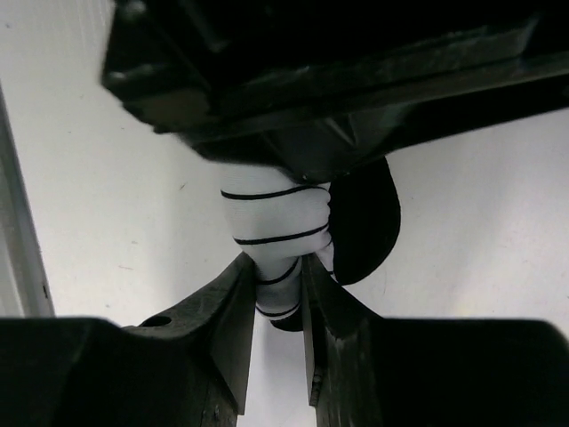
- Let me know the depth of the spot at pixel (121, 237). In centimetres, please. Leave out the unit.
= 16.6
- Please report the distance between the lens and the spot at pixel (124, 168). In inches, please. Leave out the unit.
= 6.1
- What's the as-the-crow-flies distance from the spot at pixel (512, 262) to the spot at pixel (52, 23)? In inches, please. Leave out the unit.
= 8.6
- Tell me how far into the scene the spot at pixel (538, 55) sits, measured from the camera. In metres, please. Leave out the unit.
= 0.043
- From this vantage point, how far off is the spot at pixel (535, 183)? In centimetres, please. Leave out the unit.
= 14.3
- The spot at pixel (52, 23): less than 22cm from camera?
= Yes
